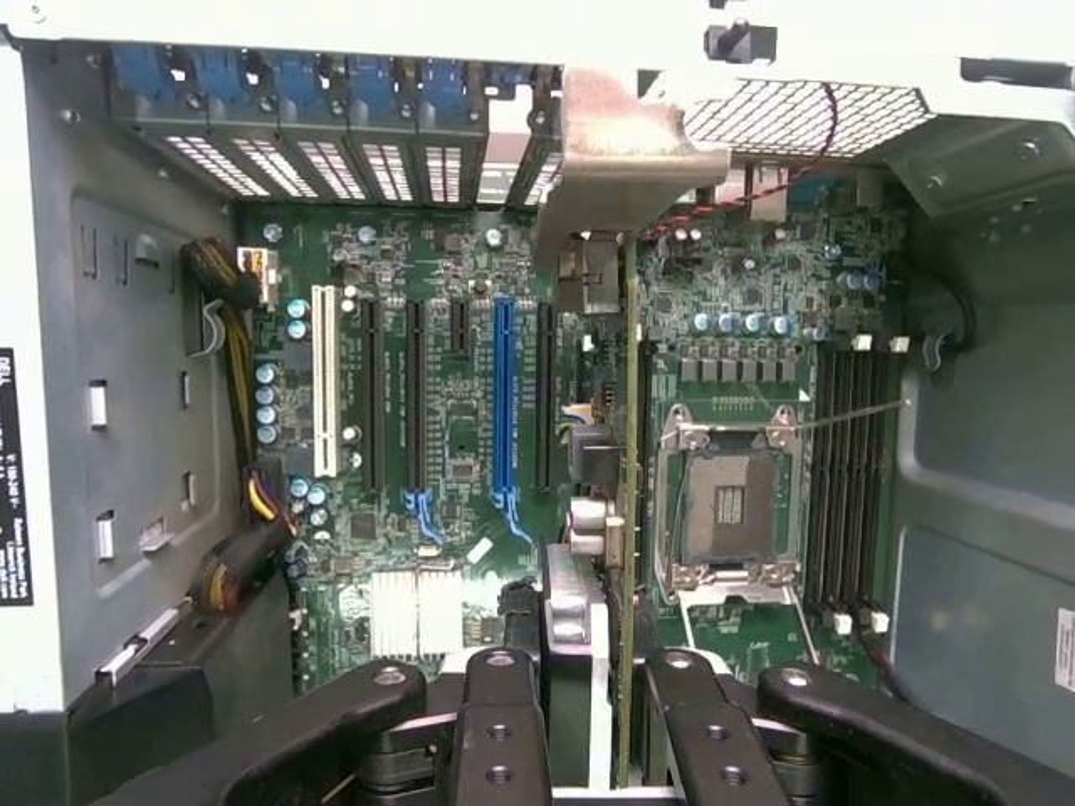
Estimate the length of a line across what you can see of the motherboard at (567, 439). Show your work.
True span ≈ 28.2 cm
Edge pixels: (258, 452), (832, 429)
Span in pixels = √((832 - 258)² + (452 - 429)²) = 574 px
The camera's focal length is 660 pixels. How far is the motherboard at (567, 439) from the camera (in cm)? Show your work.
Distance = focal length × true span / span in pixels = 660 × 28.2 / 574 = 32.4 cm
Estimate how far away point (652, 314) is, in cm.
32.3
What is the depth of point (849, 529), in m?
0.34
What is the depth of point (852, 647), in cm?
35.2
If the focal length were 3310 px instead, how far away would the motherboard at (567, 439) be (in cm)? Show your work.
Distance = focal length × true span / span in pixels = 3310 × 28.2 / 574 = 162.6 cm
